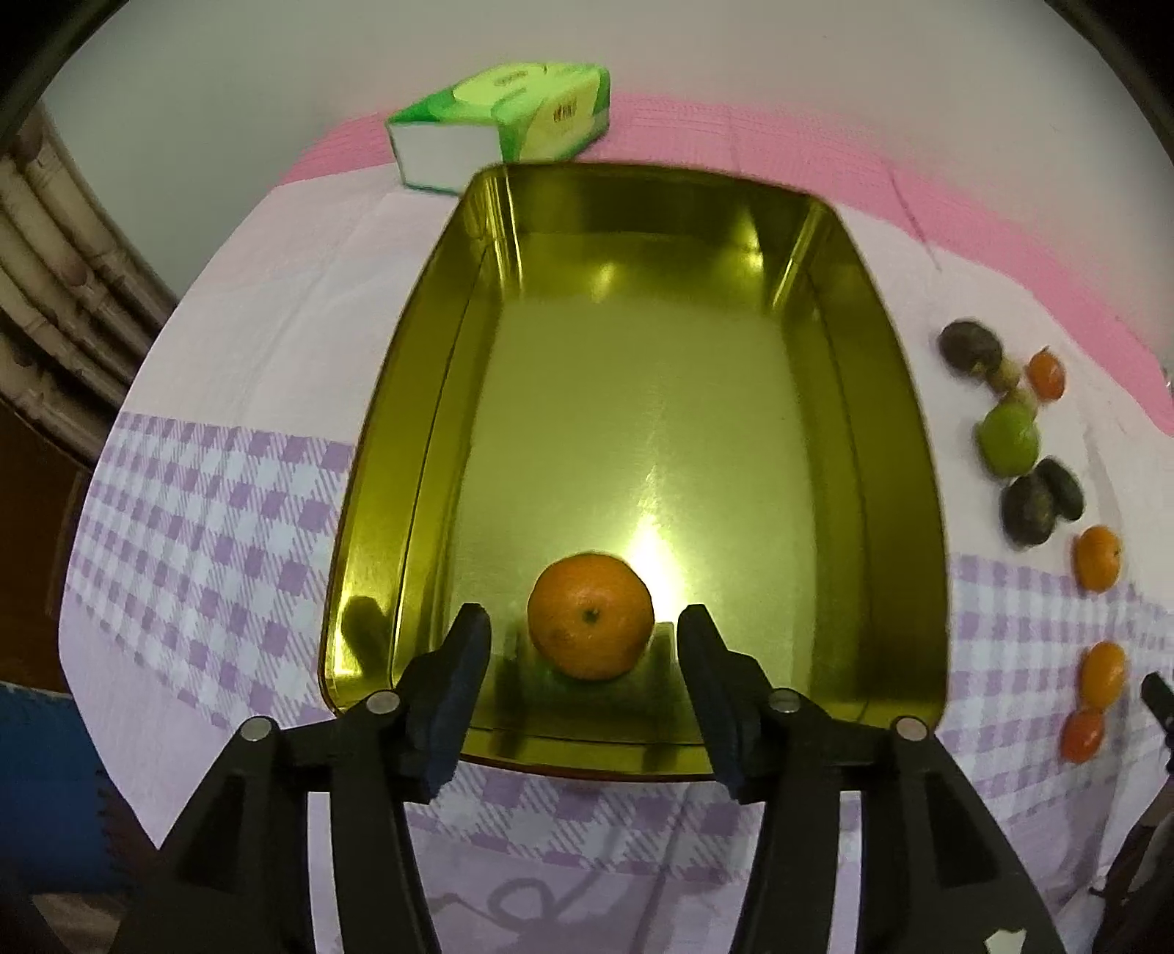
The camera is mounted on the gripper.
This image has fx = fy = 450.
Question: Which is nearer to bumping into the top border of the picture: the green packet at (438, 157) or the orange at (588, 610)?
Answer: the green packet

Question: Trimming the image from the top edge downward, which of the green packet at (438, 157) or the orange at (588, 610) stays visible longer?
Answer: the orange

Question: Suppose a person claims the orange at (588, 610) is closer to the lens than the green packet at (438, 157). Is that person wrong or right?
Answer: right

